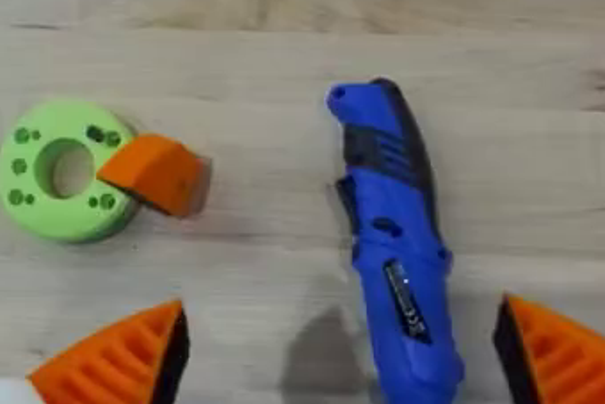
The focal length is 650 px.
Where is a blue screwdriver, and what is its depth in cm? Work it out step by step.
Pixel: (401, 255)
Opposite edges: (361, 284), (451, 264)
Apparent size = √((451 − 361)² + (284 − 264)²) = 92 px
Actual size ≈ 5.2 cm
Distance from the camera = focal length × actual size ÷ apparent size = 650 × 5.2 ÷ 92 = 36.7 cm
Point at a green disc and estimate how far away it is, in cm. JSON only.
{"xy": [84, 216], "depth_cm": 39.3}
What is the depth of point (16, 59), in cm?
42.6
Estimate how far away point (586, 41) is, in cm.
40.1
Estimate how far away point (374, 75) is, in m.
0.41
